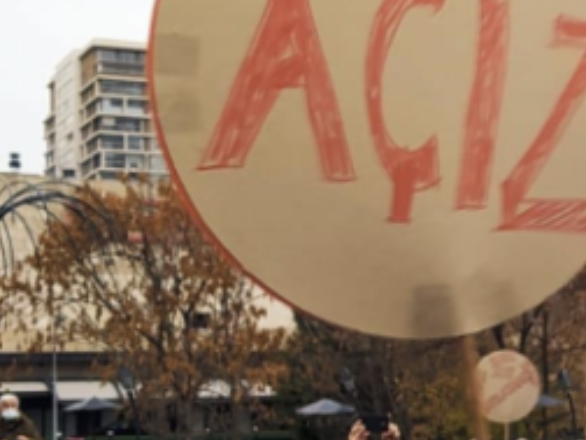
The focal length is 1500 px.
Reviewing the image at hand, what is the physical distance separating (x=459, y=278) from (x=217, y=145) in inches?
21.9

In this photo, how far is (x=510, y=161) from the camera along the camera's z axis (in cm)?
310

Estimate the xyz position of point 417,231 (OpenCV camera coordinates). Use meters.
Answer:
(0.25, 0.02, 2.99)

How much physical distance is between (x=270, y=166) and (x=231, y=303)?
3109cm

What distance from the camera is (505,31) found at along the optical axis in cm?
312

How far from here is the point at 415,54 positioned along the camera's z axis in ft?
9.99

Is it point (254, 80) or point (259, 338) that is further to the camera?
point (259, 338)

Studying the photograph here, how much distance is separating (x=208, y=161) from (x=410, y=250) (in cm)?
44

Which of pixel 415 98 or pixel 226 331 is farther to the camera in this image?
pixel 226 331

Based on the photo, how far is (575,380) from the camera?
34.2 m

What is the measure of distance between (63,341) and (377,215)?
114 feet

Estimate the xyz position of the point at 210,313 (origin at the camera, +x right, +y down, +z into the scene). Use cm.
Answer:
(-188, 214, 3461)

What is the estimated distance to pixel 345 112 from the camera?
2.97m

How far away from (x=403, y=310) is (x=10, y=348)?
180 ft

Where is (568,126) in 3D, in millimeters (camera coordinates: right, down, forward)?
(587, -199, 3170)

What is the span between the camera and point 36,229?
2080 inches

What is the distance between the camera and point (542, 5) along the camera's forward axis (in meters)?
3.13

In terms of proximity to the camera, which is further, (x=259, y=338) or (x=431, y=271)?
(x=259, y=338)

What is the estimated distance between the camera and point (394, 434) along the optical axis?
12.0 m

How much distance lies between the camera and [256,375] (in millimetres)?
34217

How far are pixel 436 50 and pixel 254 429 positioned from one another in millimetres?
41654
